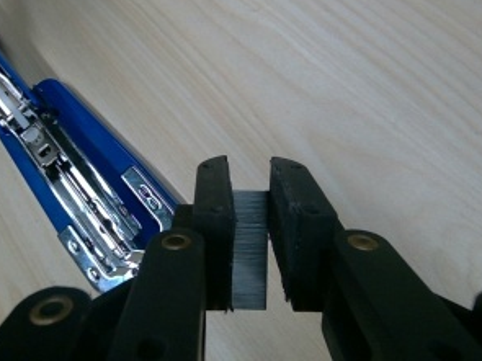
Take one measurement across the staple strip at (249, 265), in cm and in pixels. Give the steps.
Actual size ≈ 3.2 cm
Endpoints: (249, 190), (249, 309)
Apparent size = 309 - 190 = 119 px
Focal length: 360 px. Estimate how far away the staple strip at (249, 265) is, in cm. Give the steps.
Distance from the camera = focal length · actual size / apparent size = 360 · 3.2 / 119 = 9.7 cm
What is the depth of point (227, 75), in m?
0.199
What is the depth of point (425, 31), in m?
0.183
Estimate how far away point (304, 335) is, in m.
0.161
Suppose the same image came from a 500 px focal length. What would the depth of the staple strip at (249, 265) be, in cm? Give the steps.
Distance from the camera = focal length · actual size / apparent size = 500 · 3.2 / 119 = 13.4 cm
